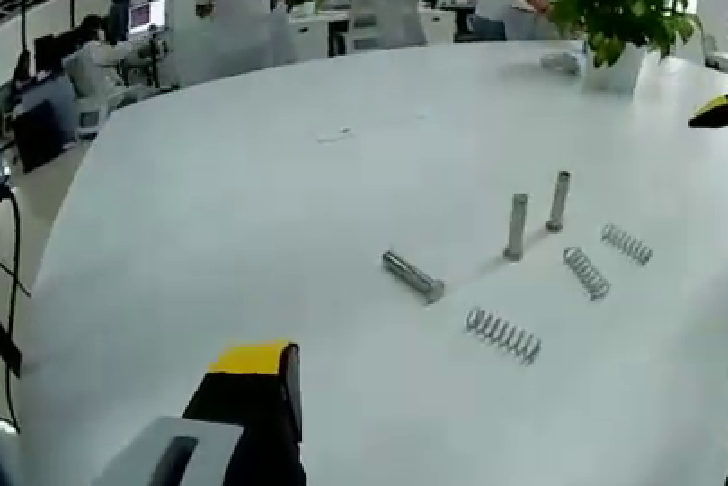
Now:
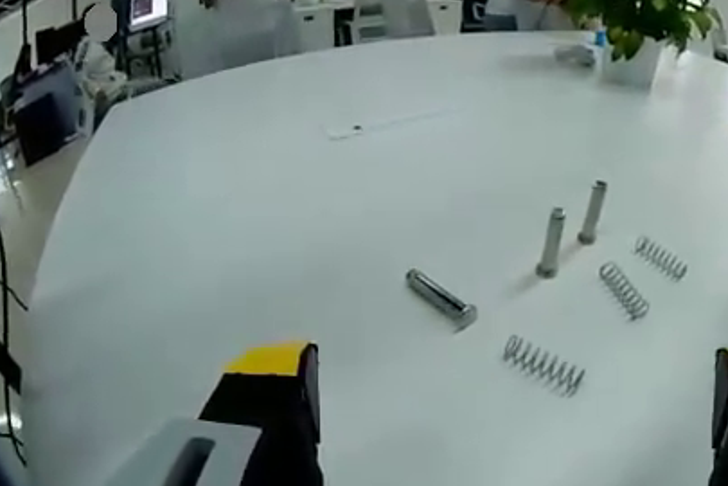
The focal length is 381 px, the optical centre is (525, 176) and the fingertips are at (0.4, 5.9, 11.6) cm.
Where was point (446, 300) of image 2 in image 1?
[417, 276]
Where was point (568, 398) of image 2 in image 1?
[525, 366]
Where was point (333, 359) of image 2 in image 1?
[314, 330]
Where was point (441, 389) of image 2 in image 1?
[407, 354]
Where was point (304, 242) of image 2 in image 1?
[290, 230]
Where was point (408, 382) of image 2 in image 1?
[378, 348]
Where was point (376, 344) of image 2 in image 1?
[351, 316]
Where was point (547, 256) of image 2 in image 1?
[513, 240]
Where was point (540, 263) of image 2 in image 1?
[507, 247]
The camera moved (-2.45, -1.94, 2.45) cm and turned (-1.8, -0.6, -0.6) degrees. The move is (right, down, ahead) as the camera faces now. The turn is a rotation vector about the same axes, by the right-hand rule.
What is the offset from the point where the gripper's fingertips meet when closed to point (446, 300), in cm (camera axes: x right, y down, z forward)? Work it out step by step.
In image 1: (417, 276)
Lens distortion: small
Without the rotation = (417, 276) rotated by (1.8, 0.6, 0.6) degrees = (421, 262)
Parallax in y = 262 - 300 = -38 px
Pixels from centre = 262 - 176 = 86 px
Depth = (focal length * move down - pixels from centre * move ahead) / parallax = (381 * (-1.94) - 86 * 2.45) / (-38) = (-739.14 - 210.7) / (-38) = -949.84 / (-38) = 25.0 cm
Right of the camera ≈ -5.5 cm
Down from the camera ≈ 8.5 cm
Offset = (right, down, depth) - fingertips = (-5.5, 8.5, 25.0) - (0.4, 5.9, 11.6) = (-5.9, 2.6, 13.4) cm
Between the fingers? no
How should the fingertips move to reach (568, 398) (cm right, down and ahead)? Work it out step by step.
In image 1: (525, 366)
Lens distortion: too large to triangulate
Depth ≈ 20.0 cm
Right of the camera ≈ 2.6 cm
Down from the camera ≈ 13.3 cm
Offset = (right, down, depth) - fingertips = (2.6, 13.3, 20.0) - (0.4, 5.9, 11.6) = (2.2, 7.4, 8.4) cm
Between the fingers? no
